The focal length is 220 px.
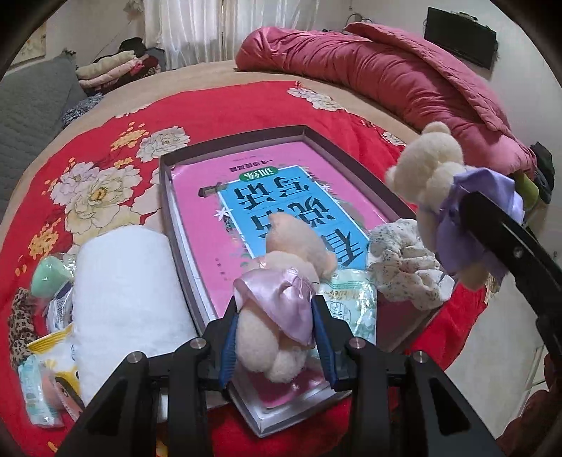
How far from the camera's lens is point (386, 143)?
363 millimetres

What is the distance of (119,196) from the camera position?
23.9 cm

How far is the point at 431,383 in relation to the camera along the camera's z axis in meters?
0.047

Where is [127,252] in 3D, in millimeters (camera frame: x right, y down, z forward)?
(-95, 13, 110)

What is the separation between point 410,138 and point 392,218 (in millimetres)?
353

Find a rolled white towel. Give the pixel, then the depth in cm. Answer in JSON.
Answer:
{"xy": [126, 288], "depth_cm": 9.3}

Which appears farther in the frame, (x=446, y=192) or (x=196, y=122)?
(x=196, y=122)

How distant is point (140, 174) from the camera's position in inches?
10.76

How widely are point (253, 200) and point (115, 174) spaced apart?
262mm

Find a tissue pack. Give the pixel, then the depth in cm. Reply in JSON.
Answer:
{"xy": [351, 299], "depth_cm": 13.4}

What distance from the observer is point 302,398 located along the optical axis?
4.32 inches

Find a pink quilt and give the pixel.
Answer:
[387, 69]

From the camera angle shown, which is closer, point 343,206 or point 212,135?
point 343,206

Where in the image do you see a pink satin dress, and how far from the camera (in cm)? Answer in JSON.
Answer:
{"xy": [280, 299], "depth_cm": 9.6}

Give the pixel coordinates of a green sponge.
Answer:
[47, 275]

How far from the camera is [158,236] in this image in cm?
13.8

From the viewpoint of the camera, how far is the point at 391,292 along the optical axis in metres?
0.142

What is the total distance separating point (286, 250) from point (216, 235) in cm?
9.1

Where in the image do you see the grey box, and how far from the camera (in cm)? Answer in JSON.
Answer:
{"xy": [167, 164], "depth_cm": 24.4}

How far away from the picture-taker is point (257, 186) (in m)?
0.248

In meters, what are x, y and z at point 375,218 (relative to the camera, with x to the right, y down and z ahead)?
(0.108, -0.013, 0.233)

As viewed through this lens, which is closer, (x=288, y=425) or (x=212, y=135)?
(x=288, y=425)

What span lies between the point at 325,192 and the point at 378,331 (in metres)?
0.164
